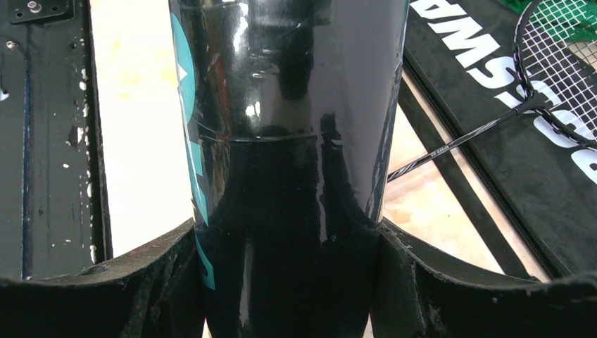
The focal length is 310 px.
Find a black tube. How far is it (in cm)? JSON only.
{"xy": [291, 63], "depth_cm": 6.4}
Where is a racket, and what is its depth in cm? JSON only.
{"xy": [556, 27], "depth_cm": 32.9}
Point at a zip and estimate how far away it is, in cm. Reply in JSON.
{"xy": [552, 267], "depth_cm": 27.2}
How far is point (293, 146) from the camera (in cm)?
7.1
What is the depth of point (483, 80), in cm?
33.7
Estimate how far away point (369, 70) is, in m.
0.071
